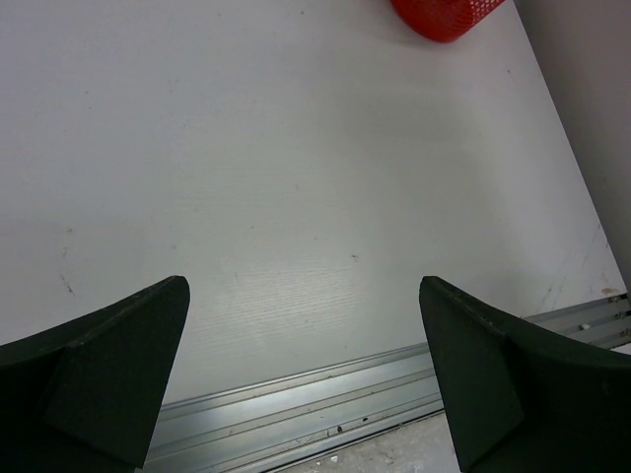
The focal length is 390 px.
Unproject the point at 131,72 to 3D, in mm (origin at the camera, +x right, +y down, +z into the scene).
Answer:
(-204, -186, 417)

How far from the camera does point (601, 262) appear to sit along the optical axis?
26.00 inches

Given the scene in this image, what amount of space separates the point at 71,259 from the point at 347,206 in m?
0.298

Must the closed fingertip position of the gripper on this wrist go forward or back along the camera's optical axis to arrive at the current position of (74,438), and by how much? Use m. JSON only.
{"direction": "back", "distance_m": 0.068}

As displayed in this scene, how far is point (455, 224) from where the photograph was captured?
0.545 m

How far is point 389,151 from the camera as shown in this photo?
1.751ft

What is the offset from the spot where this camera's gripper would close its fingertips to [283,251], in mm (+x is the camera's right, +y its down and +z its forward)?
(-33, -5, 278)

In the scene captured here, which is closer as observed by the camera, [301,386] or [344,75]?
[301,386]

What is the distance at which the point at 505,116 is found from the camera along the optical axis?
66.7 centimetres

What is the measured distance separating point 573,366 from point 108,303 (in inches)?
14.47

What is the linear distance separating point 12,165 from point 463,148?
0.570 meters

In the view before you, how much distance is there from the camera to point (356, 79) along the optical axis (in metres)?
0.550

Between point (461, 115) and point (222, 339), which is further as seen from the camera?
point (461, 115)

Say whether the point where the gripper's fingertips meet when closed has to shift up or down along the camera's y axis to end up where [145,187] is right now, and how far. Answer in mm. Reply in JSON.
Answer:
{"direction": "up", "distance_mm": 71}

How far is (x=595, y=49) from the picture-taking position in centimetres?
74.6

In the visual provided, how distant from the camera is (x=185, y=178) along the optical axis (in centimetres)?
40.7

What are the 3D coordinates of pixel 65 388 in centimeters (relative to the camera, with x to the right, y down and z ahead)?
(-5.2, 3.0, 7.8)

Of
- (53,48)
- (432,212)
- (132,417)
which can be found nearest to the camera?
(132,417)

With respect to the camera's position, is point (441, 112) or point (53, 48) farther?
point (441, 112)

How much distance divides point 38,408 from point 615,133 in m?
0.930

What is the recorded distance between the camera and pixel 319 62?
53.1 centimetres

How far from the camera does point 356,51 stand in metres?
0.566

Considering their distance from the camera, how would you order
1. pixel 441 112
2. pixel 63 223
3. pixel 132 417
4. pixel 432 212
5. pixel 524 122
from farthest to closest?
1. pixel 524 122
2. pixel 441 112
3. pixel 432 212
4. pixel 63 223
5. pixel 132 417

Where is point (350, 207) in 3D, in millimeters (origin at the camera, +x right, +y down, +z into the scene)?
(40, -43, 480)

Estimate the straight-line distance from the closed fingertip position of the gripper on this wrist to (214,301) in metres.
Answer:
0.256

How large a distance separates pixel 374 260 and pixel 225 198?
0.191m

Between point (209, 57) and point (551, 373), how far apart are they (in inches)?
19.56
